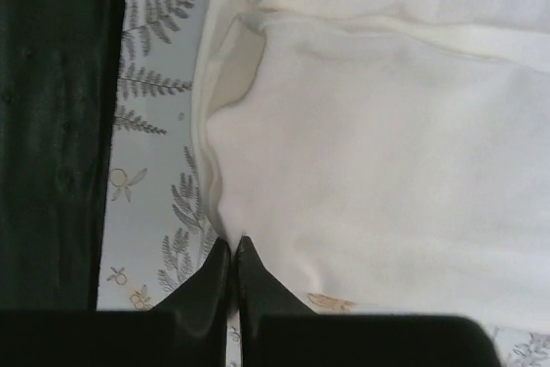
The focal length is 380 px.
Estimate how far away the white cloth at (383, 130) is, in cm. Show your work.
True span ~ 12.7 cm
Opposite edges: (356, 301), (402, 19)
Apparent span = sqrt((402 - 356)**2 + (301 - 19)**2) = 286 px
Distance = focal length * true span / apparent span = 380 * 12.7 / 286 = 16.9 cm
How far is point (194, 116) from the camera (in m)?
0.164
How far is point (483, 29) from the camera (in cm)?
15.0
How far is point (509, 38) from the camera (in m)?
0.151
